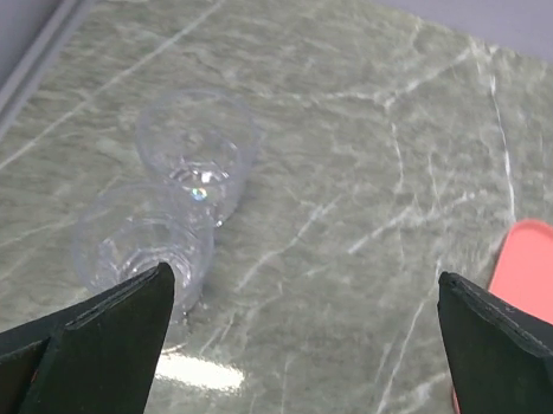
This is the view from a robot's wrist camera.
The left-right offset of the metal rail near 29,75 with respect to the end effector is twenty-seven centimetres left.
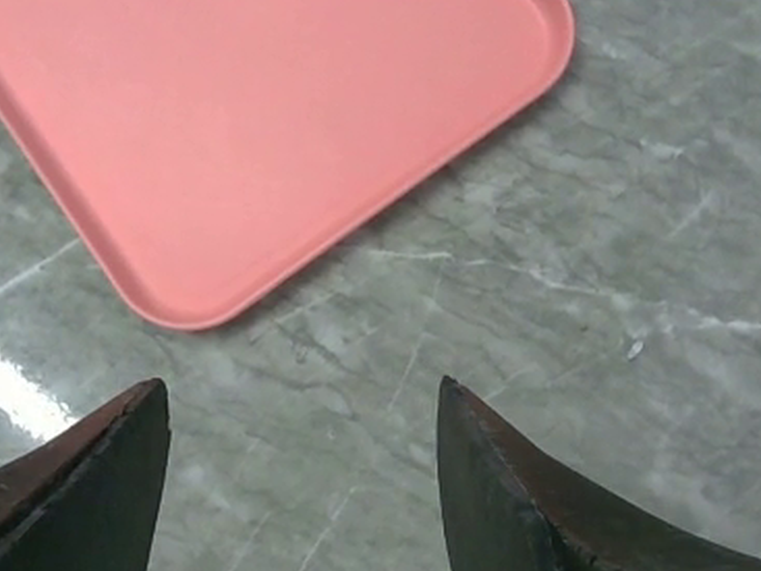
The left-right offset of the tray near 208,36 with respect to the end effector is five centimetres left.
